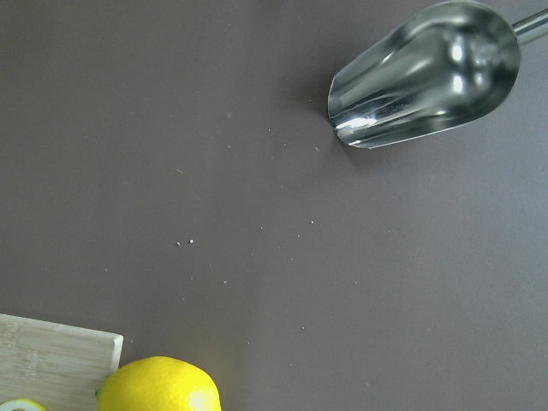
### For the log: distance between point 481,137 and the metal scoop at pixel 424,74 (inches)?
Approx. 3.2 inches.

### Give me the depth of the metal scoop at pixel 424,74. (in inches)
Approx. 12.4 inches.

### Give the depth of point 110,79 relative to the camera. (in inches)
Approx. 13.7 inches.

